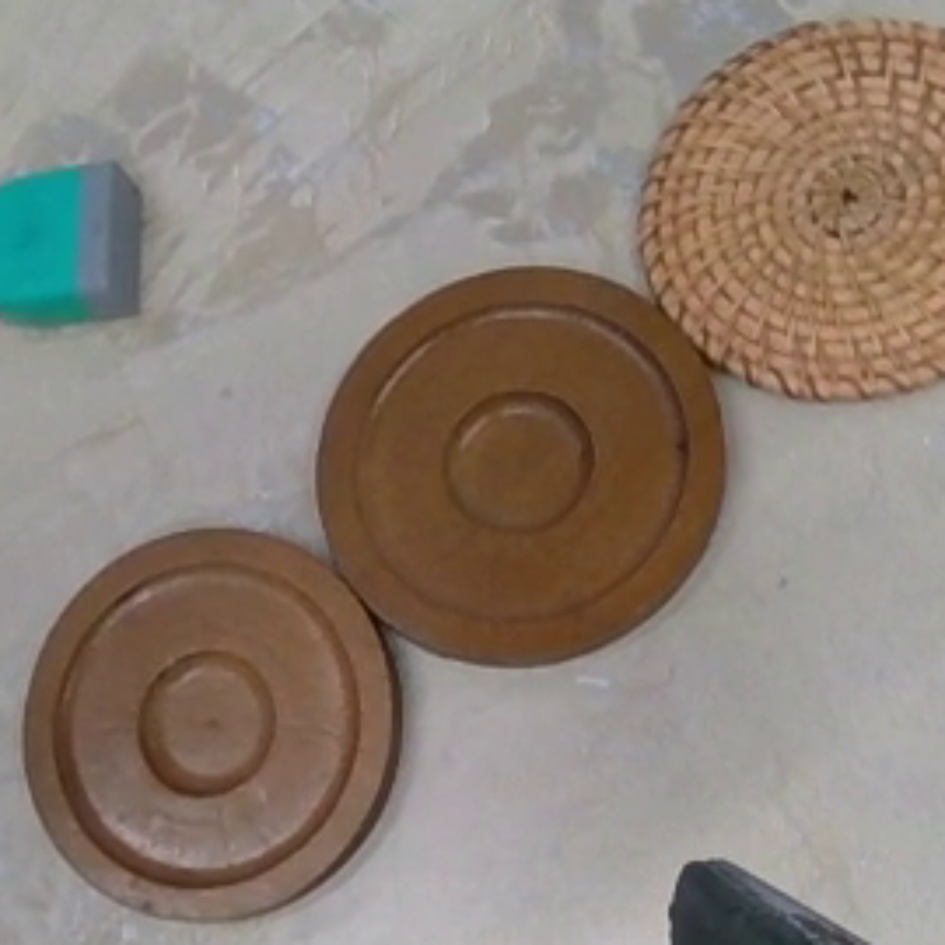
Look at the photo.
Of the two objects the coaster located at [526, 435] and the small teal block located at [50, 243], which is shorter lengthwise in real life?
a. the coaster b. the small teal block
b

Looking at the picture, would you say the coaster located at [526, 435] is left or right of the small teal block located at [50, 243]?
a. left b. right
b

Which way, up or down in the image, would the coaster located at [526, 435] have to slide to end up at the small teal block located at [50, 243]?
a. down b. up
b

